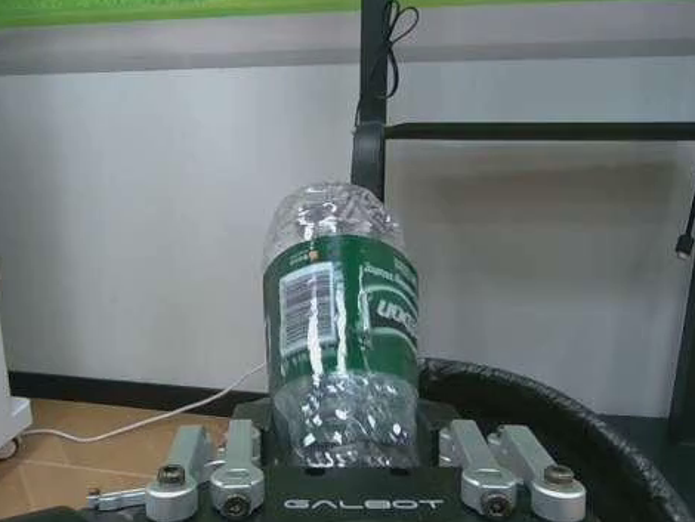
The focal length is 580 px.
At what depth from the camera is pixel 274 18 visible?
1.014 metres

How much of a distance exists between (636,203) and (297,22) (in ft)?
2.140

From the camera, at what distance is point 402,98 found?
1.017 metres

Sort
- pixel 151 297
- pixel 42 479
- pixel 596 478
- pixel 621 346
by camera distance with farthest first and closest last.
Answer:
1. pixel 151 297
2. pixel 621 346
3. pixel 42 479
4. pixel 596 478

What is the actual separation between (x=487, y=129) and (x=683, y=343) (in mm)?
523

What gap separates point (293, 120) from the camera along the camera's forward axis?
41.24 inches

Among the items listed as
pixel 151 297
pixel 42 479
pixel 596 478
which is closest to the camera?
pixel 596 478

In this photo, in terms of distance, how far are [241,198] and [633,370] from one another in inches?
30.77

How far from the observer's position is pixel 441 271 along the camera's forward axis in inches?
42.12

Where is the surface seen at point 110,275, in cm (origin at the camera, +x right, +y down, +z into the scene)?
(-49.0, 3.0, 116.5)

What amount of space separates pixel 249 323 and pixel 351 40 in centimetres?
55.7

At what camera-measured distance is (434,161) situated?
1.031 m

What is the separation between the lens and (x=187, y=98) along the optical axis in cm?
106.4

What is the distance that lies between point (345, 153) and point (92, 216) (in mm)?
528

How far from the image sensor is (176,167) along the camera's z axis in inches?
43.12

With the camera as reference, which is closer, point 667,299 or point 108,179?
point 667,299

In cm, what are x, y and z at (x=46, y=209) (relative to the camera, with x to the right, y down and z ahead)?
(-61.6, -10.6, 115.2)

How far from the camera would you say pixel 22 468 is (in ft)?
3.210

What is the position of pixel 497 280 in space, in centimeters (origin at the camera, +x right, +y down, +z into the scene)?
(26.9, 3.5, 105.9)

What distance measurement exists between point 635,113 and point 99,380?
1.146 metres

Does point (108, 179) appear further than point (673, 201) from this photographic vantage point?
Yes

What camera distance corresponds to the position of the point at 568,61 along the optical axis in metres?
0.969

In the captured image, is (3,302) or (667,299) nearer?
(667,299)
